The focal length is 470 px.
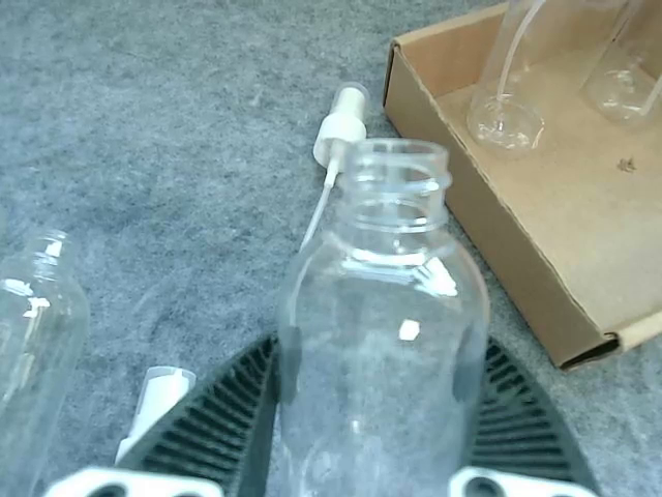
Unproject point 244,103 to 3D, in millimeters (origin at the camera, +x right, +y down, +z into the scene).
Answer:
(-51, -76, 244)

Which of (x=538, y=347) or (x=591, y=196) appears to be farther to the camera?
(x=591, y=196)

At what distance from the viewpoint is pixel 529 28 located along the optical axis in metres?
0.201

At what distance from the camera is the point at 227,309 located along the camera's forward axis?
190 mm

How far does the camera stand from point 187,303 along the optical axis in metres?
0.191

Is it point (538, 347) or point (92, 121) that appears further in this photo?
point (92, 121)

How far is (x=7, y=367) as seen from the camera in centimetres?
16.0

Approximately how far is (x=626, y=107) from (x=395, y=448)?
8.55 inches

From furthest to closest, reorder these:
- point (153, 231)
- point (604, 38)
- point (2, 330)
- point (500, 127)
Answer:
1. point (604, 38)
2. point (500, 127)
3. point (153, 231)
4. point (2, 330)

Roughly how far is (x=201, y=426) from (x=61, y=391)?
93 mm

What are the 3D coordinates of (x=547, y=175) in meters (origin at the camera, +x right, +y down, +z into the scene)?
(0.098, -0.036, 0.225)

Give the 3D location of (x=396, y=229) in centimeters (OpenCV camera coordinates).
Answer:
(1.5, -0.6, 13.0)

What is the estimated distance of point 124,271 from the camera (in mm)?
196

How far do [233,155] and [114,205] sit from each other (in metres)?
0.058

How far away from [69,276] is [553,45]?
26.4 cm

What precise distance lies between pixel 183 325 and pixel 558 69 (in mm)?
233

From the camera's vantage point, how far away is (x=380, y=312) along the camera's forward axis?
0.418 feet

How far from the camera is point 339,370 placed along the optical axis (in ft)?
0.422

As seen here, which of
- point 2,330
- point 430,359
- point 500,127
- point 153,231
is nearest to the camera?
point 430,359

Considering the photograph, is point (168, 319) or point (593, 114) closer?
point (168, 319)

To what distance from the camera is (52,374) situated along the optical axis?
0.176 meters

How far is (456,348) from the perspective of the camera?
128 millimetres

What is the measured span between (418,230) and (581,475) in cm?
6.8
